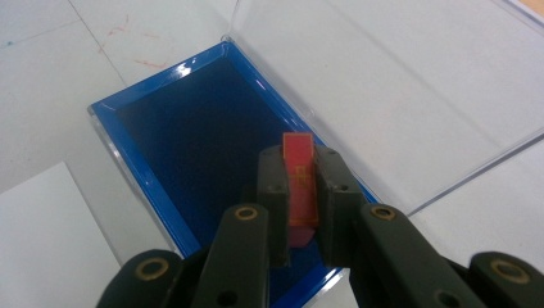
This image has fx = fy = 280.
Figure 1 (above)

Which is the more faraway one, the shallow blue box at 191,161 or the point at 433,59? the point at 433,59
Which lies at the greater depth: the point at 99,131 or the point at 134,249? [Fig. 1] the point at 99,131
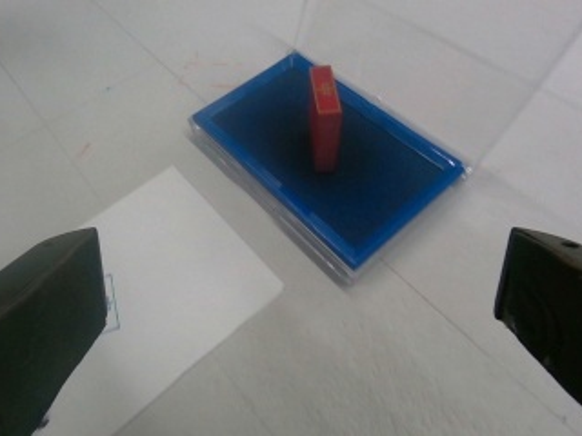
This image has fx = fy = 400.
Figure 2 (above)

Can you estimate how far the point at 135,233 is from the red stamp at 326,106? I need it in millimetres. approx. 121 mm
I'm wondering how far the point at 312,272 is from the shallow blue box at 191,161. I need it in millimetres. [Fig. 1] approx. 73 mm
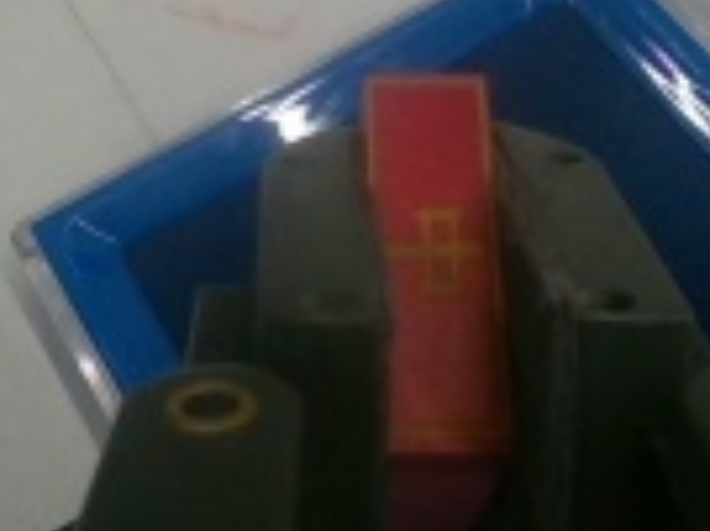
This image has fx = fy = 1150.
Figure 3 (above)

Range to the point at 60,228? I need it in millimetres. approx. 135 mm
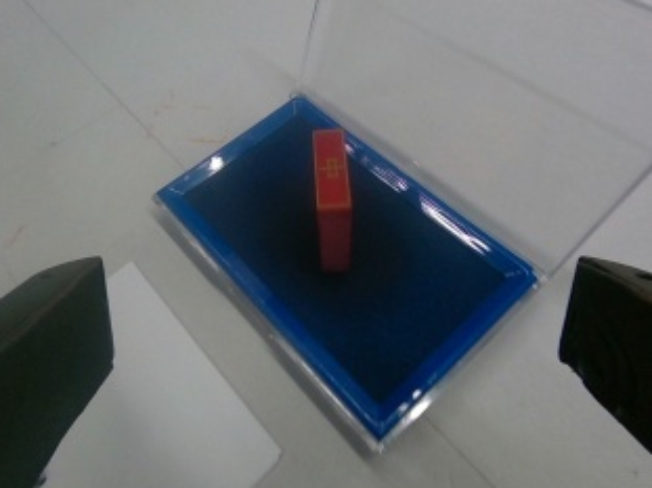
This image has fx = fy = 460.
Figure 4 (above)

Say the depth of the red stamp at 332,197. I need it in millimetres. approx. 139 mm
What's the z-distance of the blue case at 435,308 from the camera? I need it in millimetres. approx. 164 mm
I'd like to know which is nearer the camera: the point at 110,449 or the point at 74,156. the point at 110,449
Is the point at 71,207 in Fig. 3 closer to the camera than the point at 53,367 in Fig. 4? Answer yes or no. no
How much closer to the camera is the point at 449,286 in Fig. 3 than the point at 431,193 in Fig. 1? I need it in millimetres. 60 mm
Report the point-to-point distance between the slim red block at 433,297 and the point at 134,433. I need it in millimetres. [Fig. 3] approx. 31 mm
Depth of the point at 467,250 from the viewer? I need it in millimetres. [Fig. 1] approx. 142 mm
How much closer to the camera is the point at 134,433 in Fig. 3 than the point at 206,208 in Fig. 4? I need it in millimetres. 118 mm
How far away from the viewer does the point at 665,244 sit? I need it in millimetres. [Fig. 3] approx. 135 mm
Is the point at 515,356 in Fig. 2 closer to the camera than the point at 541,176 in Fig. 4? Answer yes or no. yes
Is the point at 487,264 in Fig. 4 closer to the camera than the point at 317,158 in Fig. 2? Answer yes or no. yes
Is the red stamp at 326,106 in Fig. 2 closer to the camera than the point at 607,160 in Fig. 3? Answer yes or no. no
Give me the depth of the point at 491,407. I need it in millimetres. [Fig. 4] approx. 162 mm
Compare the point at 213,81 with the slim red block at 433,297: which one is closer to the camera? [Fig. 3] the slim red block at 433,297
